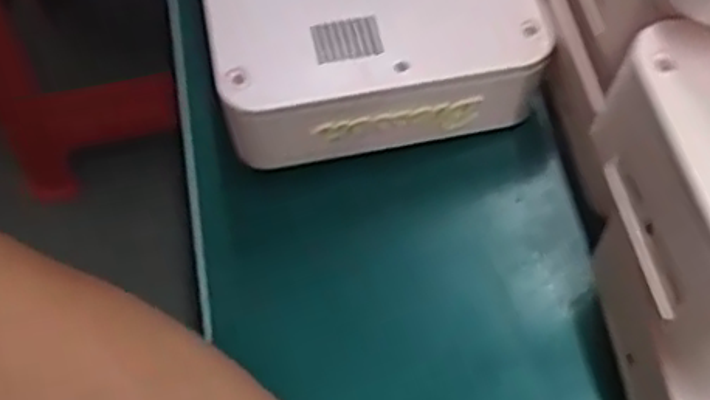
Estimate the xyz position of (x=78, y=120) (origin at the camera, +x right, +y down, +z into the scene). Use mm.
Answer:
(-349, -102, 1173)

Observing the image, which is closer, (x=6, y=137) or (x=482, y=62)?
(x=482, y=62)

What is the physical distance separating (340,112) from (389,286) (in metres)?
0.138

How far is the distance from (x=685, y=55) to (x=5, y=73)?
1.236 metres

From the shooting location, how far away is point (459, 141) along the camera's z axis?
0.373 metres

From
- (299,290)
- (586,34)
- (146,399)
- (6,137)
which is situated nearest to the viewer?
(146,399)

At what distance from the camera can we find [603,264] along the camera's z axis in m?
0.310

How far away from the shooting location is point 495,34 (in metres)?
0.339

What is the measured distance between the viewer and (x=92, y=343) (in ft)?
0.989

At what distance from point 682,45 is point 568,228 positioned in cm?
12.0

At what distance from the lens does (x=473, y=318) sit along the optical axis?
1.474 feet

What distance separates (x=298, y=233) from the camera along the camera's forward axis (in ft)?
1.448

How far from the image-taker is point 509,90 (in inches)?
13.62

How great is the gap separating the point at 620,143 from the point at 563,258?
0.322 feet

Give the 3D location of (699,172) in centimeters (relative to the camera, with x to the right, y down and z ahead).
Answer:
(8.8, -0.7, 22.8)

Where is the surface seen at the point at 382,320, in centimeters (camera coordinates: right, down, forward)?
(1.4, 6.0, 46.5)

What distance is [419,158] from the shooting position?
1.243 ft

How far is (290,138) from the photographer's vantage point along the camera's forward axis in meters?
0.349

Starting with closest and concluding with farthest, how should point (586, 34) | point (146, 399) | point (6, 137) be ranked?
point (146, 399)
point (586, 34)
point (6, 137)

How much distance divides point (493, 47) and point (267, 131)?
3.56 inches

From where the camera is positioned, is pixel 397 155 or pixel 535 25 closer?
pixel 535 25

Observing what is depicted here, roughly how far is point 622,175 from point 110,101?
0.974 meters

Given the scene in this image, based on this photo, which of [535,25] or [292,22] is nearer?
[535,25]
